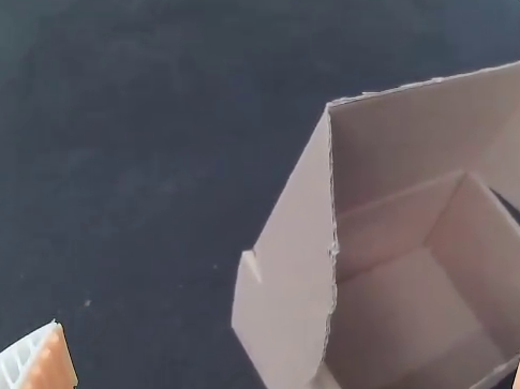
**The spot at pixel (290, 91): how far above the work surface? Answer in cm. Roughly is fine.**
0 centimetres.

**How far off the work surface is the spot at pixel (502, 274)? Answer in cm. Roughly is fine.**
5 centimetres.

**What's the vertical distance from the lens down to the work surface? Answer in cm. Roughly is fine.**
35 centimetres.

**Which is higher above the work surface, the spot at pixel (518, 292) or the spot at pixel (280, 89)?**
The spot at pixel (518, 292).

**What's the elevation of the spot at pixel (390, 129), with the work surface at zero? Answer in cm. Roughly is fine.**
17 centimetres.

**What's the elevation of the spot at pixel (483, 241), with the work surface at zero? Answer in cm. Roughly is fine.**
6 centimetres.

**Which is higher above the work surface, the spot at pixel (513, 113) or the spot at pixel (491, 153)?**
The spot at pixel (513, 113).

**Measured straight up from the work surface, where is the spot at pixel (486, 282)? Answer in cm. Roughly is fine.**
3 centimetres.

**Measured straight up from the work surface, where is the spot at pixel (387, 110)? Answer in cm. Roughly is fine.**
19 centimetres.

